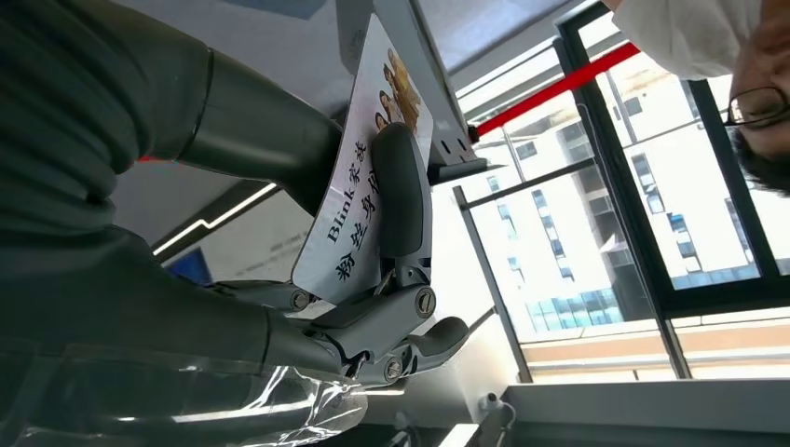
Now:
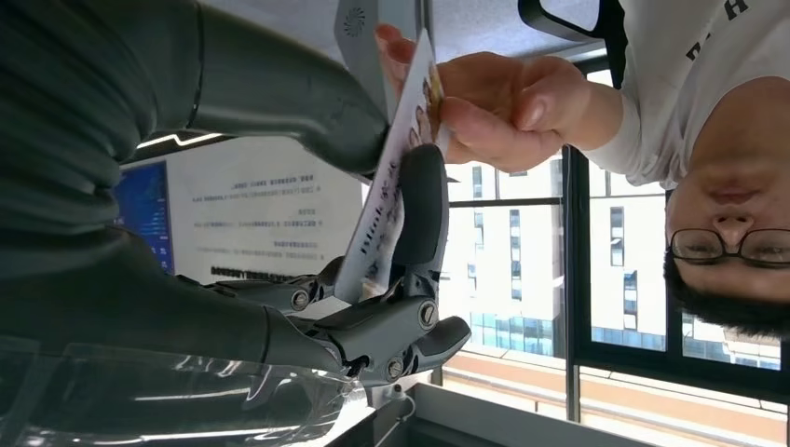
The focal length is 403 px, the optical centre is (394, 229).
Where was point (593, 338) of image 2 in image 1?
[676, 286]
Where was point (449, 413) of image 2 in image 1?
[551, 408]
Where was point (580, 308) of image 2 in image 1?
[651, 260]
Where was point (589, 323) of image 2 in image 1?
[665, 272]
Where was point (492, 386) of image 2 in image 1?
[584, 368]
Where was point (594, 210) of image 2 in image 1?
[628, 158]
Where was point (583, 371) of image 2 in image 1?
[674, 324]
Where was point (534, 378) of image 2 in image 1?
[623, 348]
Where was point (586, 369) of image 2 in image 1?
[677, 321]
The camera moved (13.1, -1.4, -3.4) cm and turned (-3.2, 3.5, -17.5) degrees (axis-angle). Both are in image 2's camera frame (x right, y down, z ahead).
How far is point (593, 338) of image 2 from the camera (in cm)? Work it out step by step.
Match in image 1: (676, 286)
Lens distortion: small
Corrected for the turn = (676, 286) rotated by (3.2, -3.5, 17.5) degrees = (613, 336)
Parallax in x = 613 − 593 = 20 px
Pixels from centre = 613 − 394 = 219 px
Depth = (focal length × move right − pixels from centre × move ahead) / parallax = (403 × 13.1 − 219 × (-3.4)) / 20 = (5279.3 − (-744.6)) / 20 = 6023.9 / 20 = 301.2 cm
